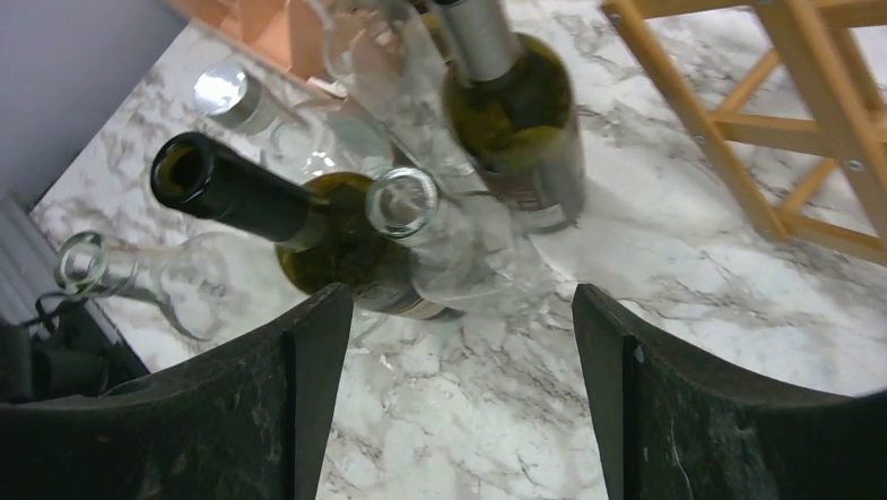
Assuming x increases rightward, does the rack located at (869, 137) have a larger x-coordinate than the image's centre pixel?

Yes.

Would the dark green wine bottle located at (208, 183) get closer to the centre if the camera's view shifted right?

No.

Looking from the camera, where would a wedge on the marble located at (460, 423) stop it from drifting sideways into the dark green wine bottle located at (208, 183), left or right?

Left.

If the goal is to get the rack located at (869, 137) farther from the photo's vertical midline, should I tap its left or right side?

Left.

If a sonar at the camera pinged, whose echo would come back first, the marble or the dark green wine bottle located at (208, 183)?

The dark green wine bottle.

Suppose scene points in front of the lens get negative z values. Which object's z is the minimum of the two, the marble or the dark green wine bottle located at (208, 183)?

The marble.

